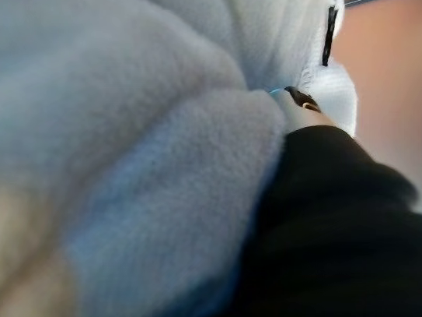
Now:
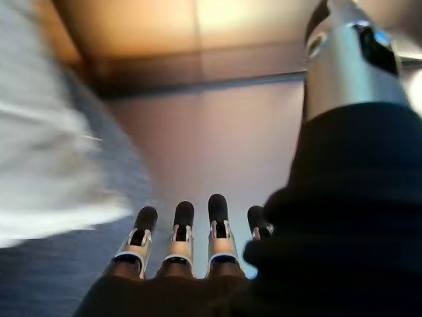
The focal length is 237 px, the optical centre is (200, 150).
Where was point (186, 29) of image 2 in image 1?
out of view
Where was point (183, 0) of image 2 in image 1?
out of view
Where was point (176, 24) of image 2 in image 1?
out of view
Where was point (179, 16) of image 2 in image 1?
out of view
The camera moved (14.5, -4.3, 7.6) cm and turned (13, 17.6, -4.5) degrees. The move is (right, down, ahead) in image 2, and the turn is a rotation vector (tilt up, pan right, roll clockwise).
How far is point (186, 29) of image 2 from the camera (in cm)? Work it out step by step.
Match in image 1: out of view, so can't triangulate
Depth by eye ≈ 75.4 cm
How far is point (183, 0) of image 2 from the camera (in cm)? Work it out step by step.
Match in image 1: out of view, so can't triangulate
Depth by eye ≈ 69.2 cm
